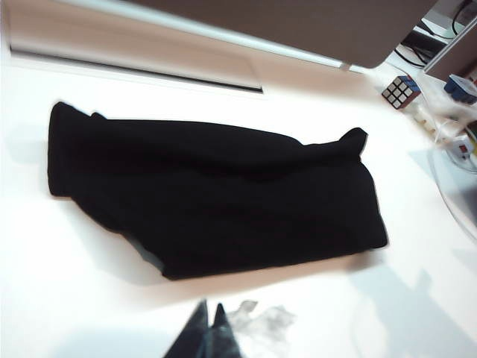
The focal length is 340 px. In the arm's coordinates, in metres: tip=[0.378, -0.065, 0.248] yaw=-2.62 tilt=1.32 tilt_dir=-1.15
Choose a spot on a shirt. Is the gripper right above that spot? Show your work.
Shirt: at (209, 198)
Spot straight below the gripper: below the image
Error right in the image ≈ 0.040 m
Error up in the image ≈ 0.202 m
Image right, in the arm's axes = (cos(yaw), sin(yaw)) = (cos(-2.62), sin(-2.62)) = (-0.867, -0.498)
Image up, in the arm's axes = (-sin(yaw), cos(yaw)) = (0.498, -0.867)
Move = error right × image right + error up × image up = 0.040 × (-0.867, -0.498) + 0.202 × (0.498, -0.867) = (0.066, -0.195) m
Target = tip + move = (0.378, -0.065) + (0.066, -0.195) = (0.444, -0.260) m
Length of the move = √(0.066² + (-0.195)²) = 0.206 m
Lined up (within 0.02 m)? 0.206 ≥ 0.02, so no
